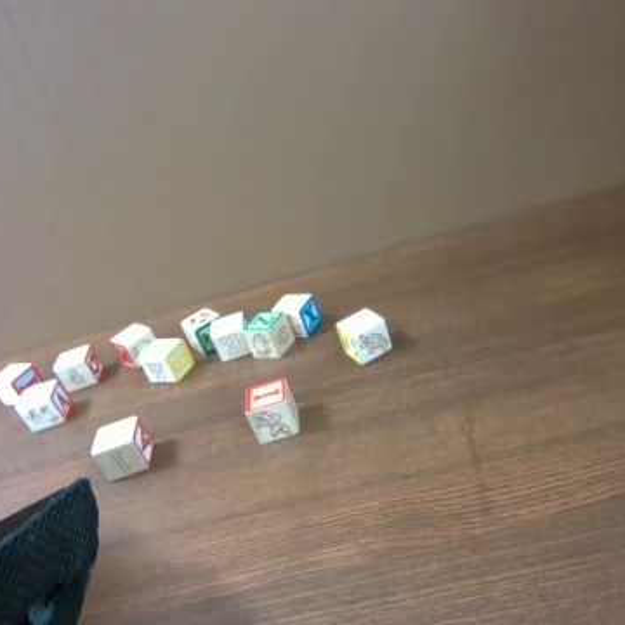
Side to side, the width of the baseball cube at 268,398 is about 3 cm.
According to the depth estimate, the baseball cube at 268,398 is 39 cm from the camera.
